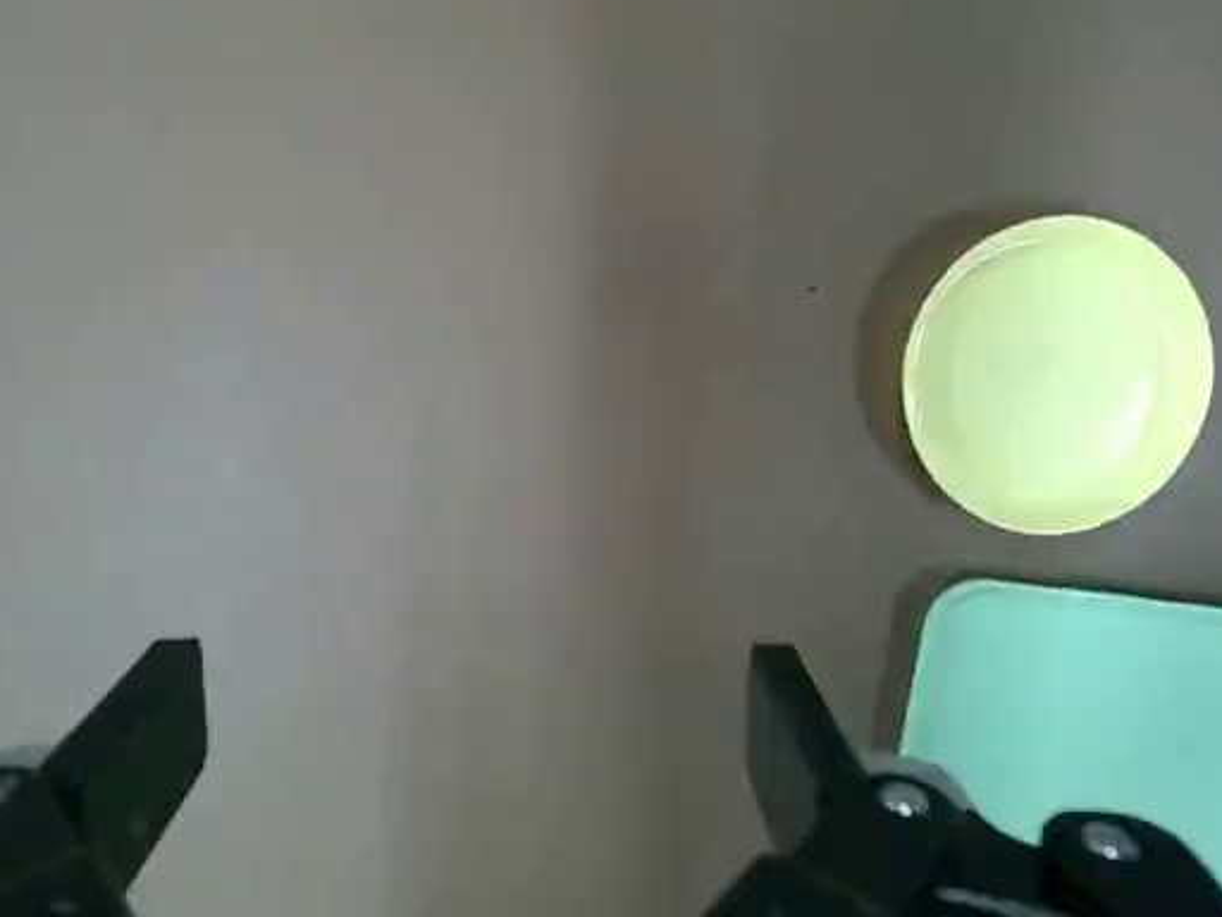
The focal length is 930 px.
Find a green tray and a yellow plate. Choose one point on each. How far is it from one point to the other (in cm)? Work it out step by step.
Green tray: at (1060, 700), depth ~ 56.5 cm
Yellow plate: at (1060, 345), depth ~ 54.2 cm
Difference in the image plane ~ 21.9 cm
Depth difference = 56.5 - 54.2 = 2.3 cm
Straight-line distance = sqrt(difference in the image plane**2 + depth difference**2) = sqrt(21.9**2 + 2.3**2) = 22.0 cm
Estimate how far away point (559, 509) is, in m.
0.541
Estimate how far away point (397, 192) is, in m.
0.519
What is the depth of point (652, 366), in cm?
53.6
